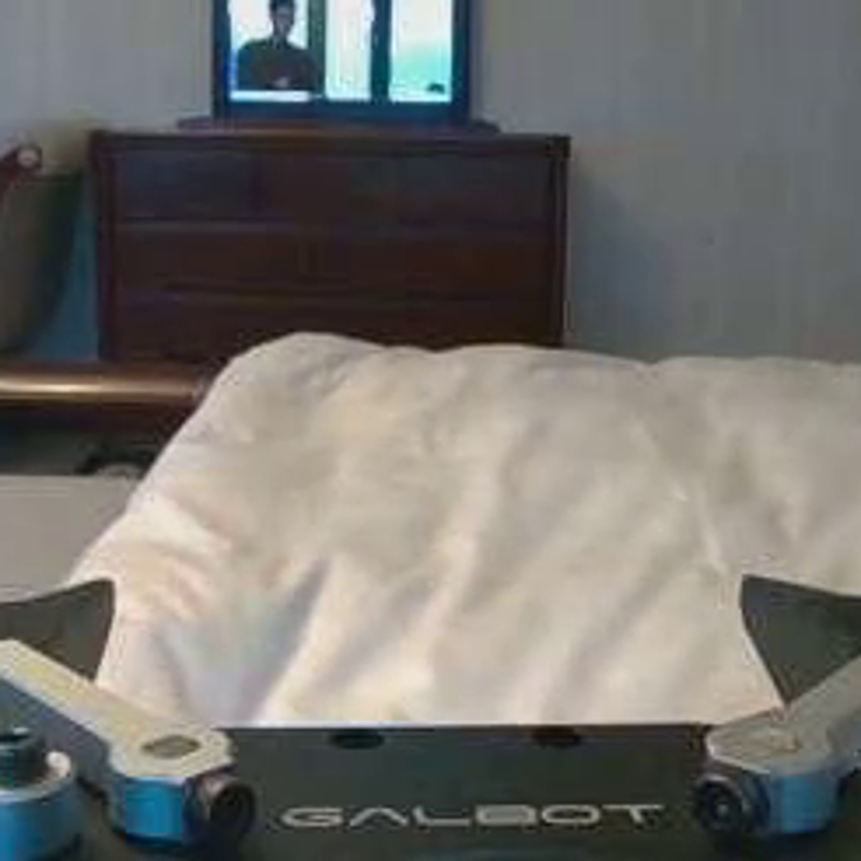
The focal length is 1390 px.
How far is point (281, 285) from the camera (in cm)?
335.9
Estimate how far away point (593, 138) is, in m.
3.76
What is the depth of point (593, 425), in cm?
140.4
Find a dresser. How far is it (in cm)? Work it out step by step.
Pixel: (236, 236)
Edges: (99, 245), (565, 245)
Size in the image = 565 - 99 = 466 px
True size: about 112.6 cm
Depth = focal length * true size / size in the image = 1390 * 112.6 / 466 = 335.9 cm
